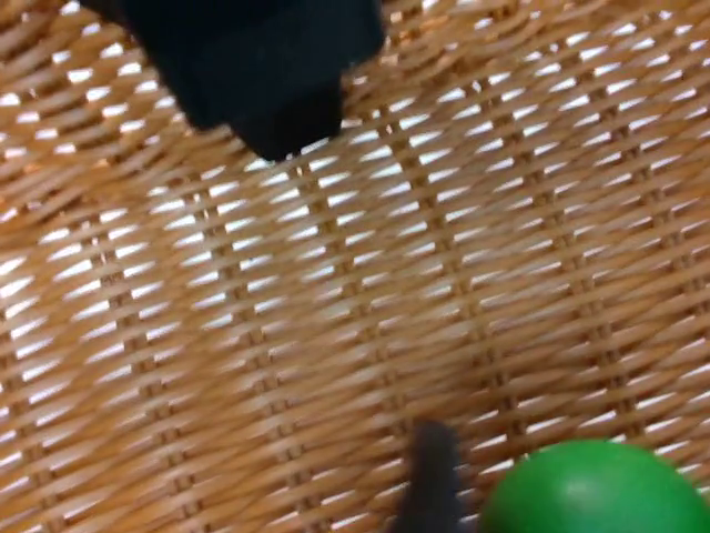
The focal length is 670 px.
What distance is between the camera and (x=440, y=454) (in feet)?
0.34

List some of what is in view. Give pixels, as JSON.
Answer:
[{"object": "green ball", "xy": [600, 490]}]

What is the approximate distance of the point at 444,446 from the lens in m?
0.11

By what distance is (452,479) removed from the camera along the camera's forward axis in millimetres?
96

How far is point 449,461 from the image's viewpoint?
0.10 metres

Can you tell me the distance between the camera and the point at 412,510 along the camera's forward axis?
0.287 feet
